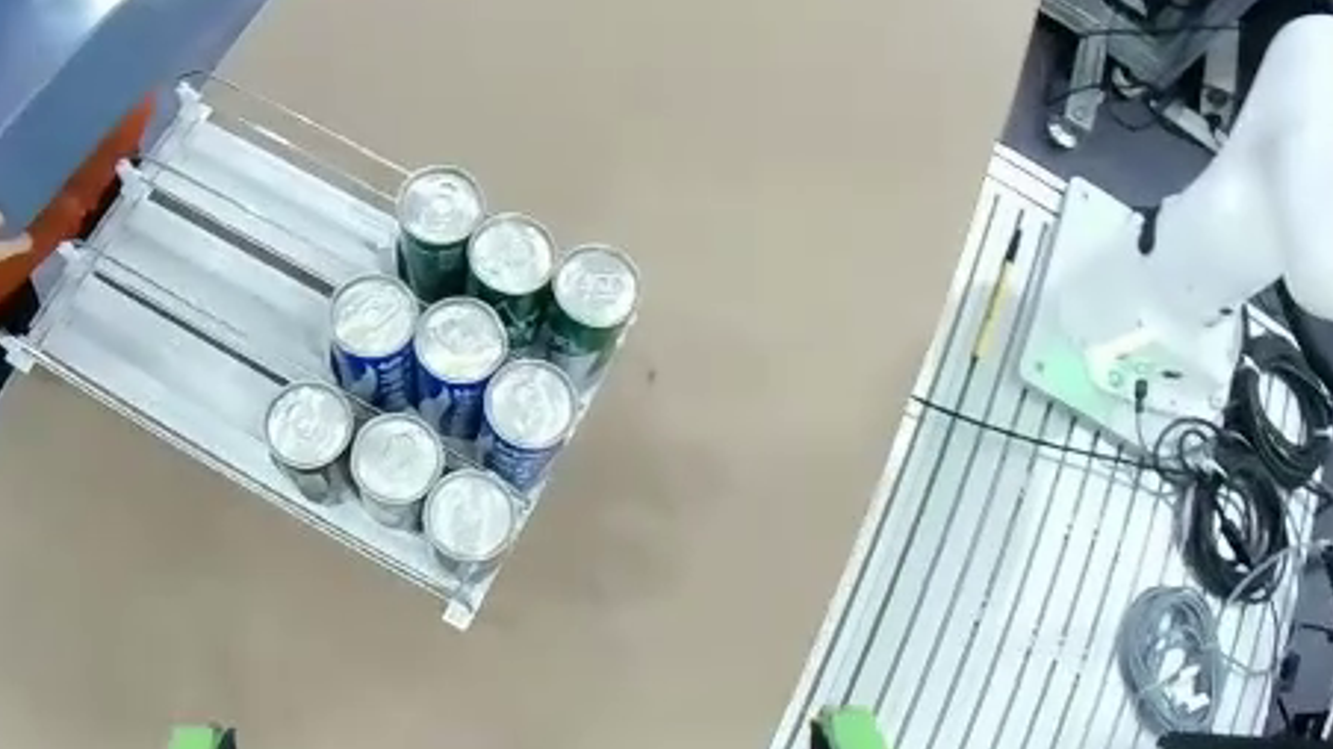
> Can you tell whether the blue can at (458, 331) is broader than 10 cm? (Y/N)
N.
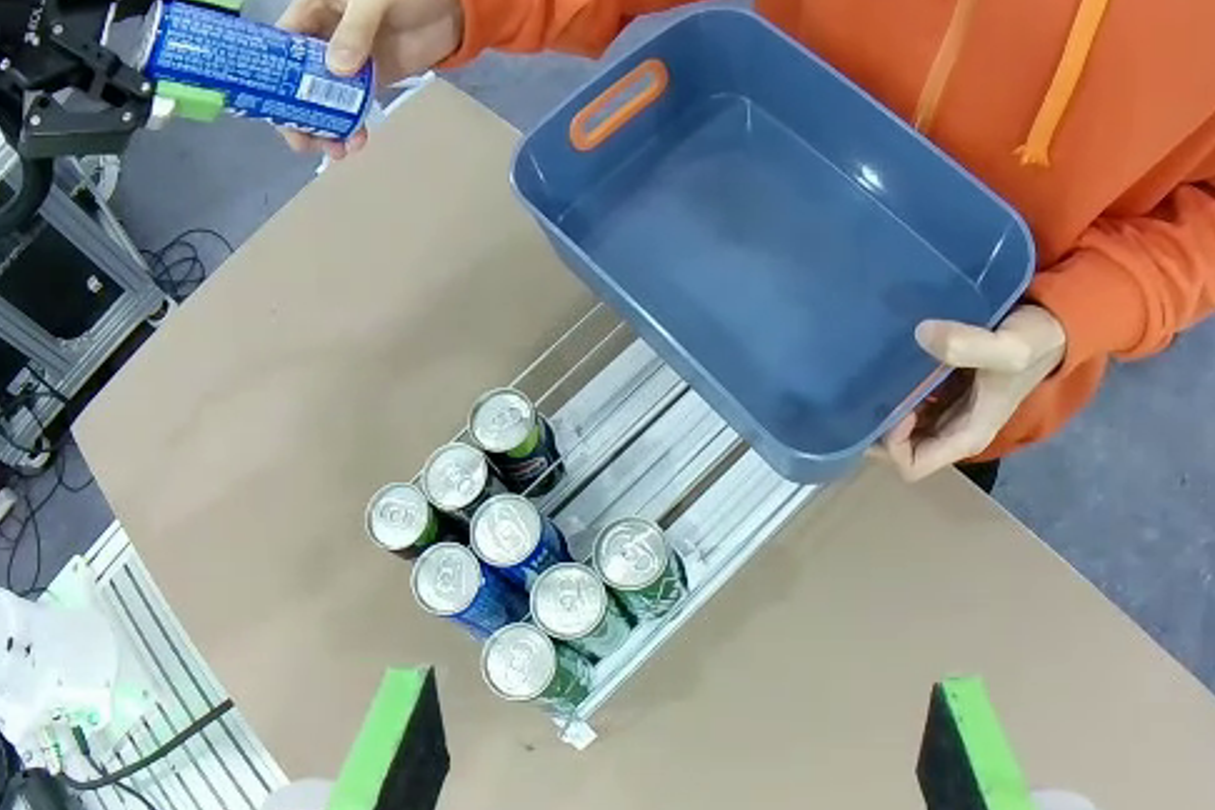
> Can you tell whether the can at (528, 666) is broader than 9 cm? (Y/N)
N.
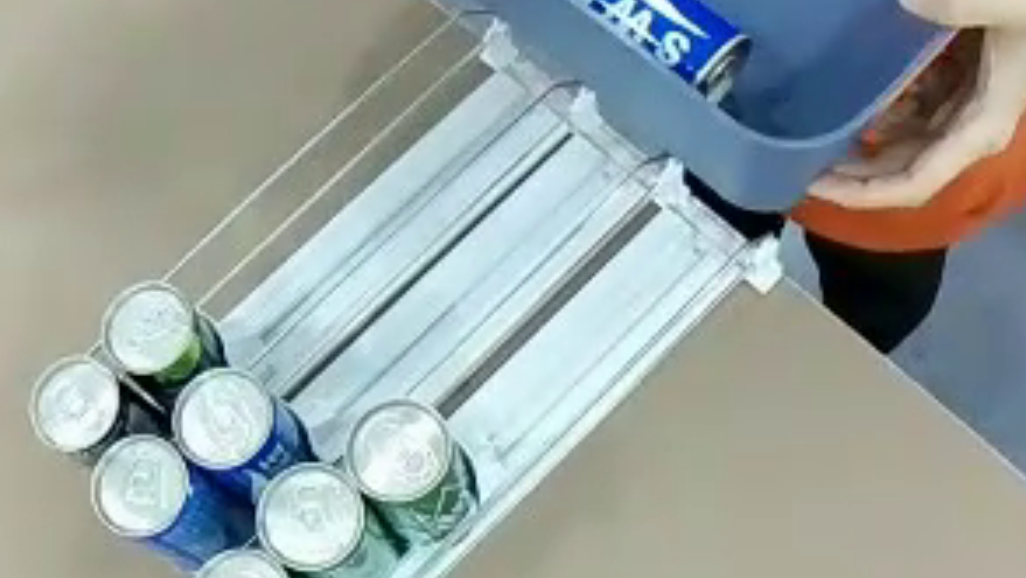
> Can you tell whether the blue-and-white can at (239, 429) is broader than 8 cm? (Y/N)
N.
